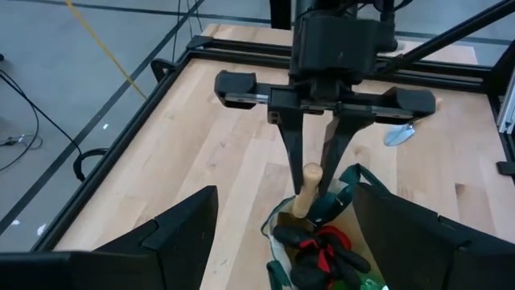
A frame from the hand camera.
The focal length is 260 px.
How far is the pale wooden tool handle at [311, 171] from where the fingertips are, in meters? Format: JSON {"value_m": 0.115}
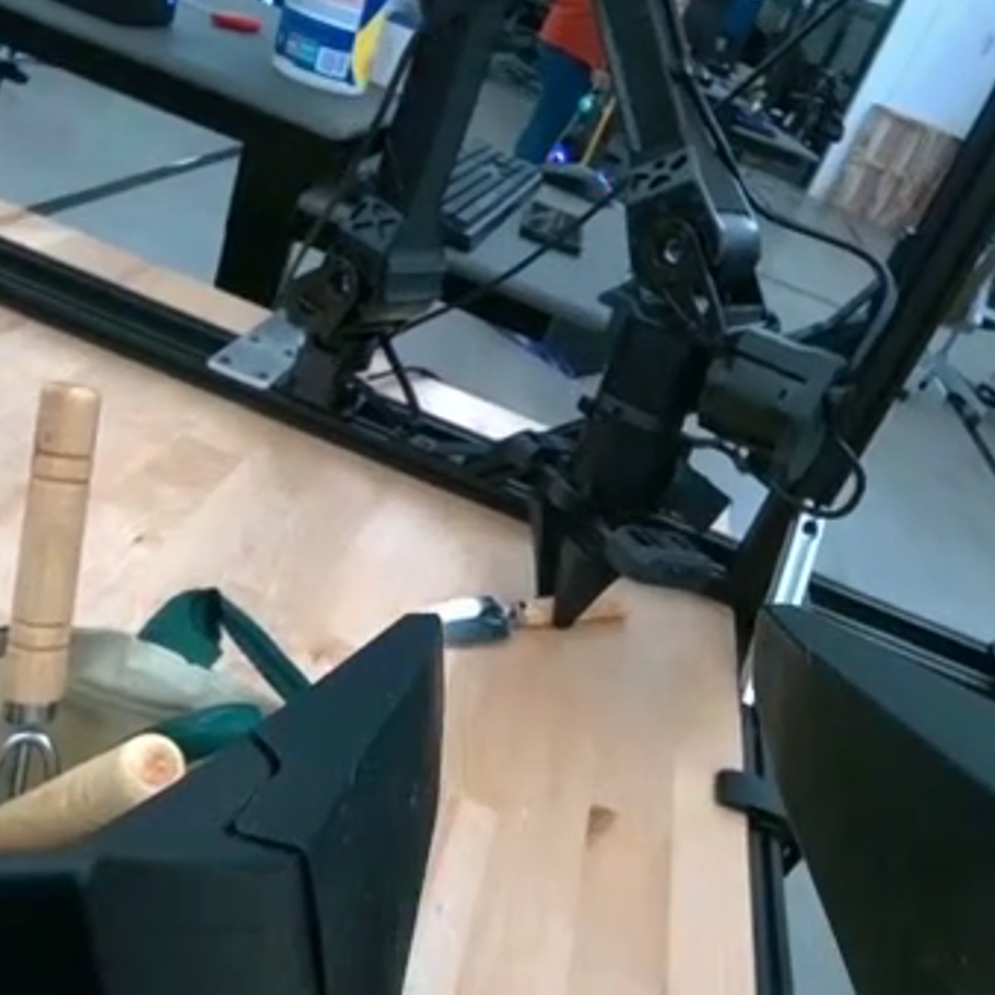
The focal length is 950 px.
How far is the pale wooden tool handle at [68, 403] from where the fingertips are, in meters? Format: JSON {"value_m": 0.212}
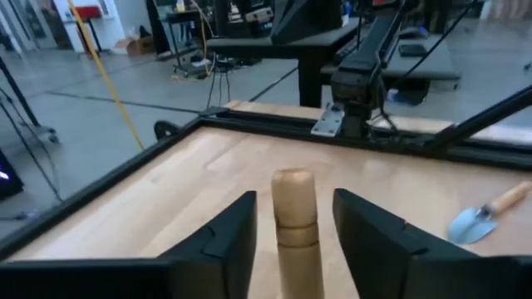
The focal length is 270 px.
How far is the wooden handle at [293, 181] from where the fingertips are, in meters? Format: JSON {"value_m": 0.012}
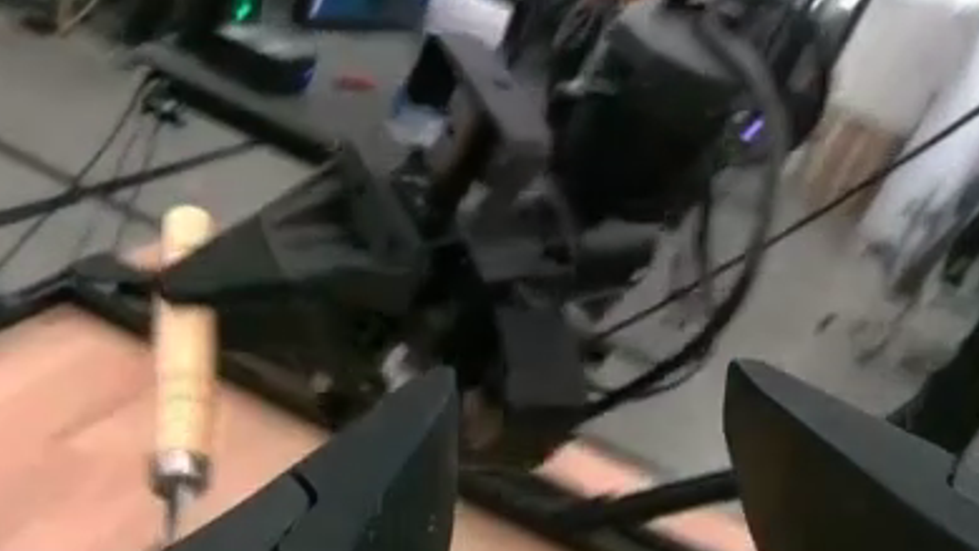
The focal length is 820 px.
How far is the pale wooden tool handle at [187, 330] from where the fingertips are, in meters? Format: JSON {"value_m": 0.174}
